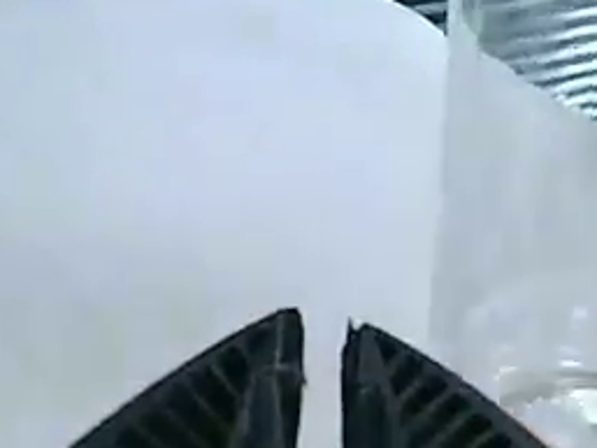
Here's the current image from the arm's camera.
Input: Would you say the surface at (384, 89) sits under 38 centimeters away from the camera?
Output: no
Input: What's the depth to the surface at (310, 87)?
Output: 63.7 centimeters
Input: Quick one: depth of the surface at (235, 233)?
Output: 48.5 centimeters
Input: how far away is the surface at (175, 163) from the camera in this shot
Output: 53.4 centimeters
Input: What's farther from the viewpoint: the surface at (282, 24) or the surface at (224, 230)?
Output: the surface at (282, 24)
Input: What depth would a depth sensor at the camera report for the surface at (5, 12)?
Output: 66.7 centimeters
